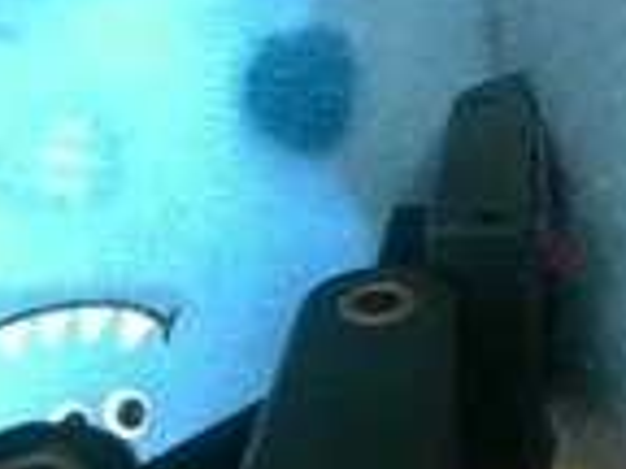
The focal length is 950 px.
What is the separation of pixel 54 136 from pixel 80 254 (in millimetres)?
14

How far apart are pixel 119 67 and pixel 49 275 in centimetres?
2.6

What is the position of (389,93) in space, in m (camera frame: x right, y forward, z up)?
(0.008, 0.100, 0.015)

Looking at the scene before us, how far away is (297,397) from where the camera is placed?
2.54 inches

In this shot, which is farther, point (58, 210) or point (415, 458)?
point (58, 210)

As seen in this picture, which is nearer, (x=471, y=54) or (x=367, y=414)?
(x=367, y=414)

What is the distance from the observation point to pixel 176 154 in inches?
4.21

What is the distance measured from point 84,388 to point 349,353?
0.057 m

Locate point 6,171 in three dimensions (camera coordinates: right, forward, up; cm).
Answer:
(-3.2, 11.0, 0.7)

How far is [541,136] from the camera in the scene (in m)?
0.089

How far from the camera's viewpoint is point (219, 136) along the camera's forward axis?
10.5cm

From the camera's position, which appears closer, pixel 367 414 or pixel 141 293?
pixel 367 414

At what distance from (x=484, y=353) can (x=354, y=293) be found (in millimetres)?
11

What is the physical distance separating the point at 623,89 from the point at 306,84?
0.111 ft

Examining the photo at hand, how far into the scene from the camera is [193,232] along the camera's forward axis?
0.109 meters

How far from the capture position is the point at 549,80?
0.304 ft

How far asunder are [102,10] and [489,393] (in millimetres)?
58

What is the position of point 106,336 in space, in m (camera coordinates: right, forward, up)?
(-0.022, 0.117, -0.011)

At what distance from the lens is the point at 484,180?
0.264 ft

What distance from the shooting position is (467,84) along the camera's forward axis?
0.099 metres

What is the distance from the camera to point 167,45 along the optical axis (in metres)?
0.103
